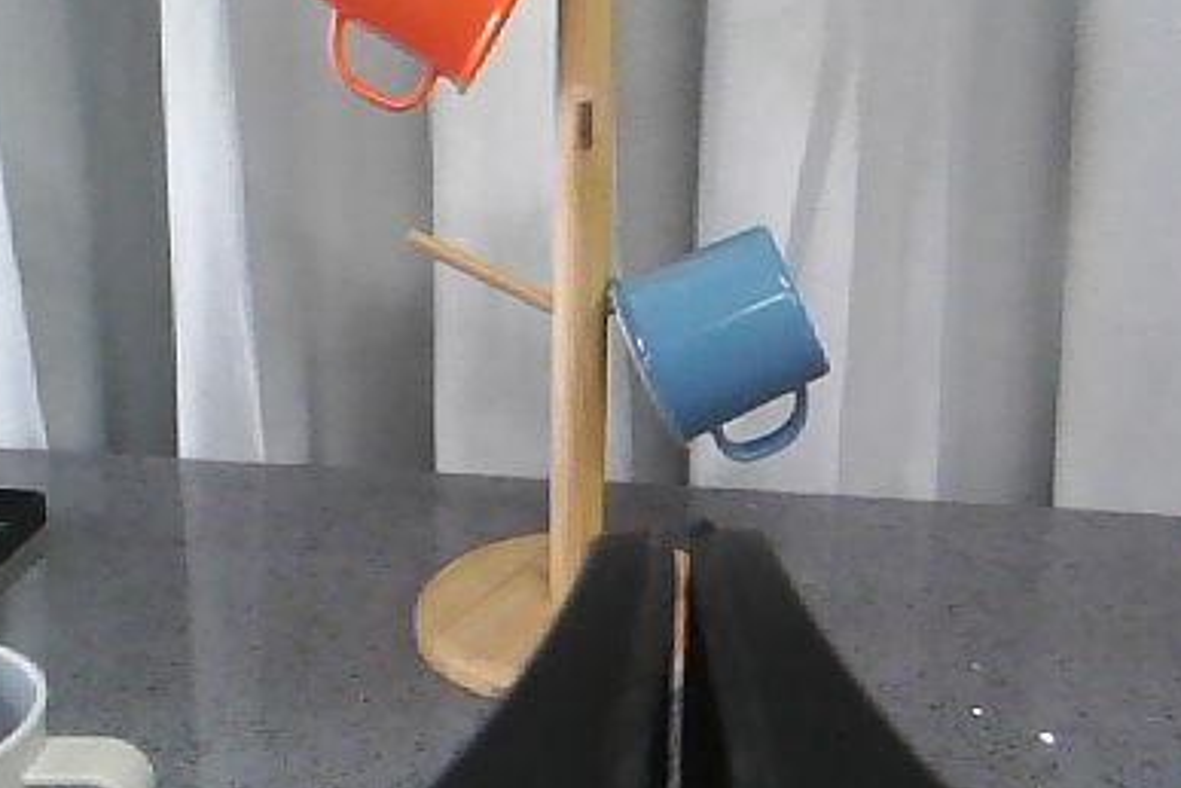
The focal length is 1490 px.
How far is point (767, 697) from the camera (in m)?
0.09
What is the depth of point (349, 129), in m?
0.76
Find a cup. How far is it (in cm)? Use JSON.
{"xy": [715, 325], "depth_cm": 56.4}
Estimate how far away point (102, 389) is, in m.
0.80
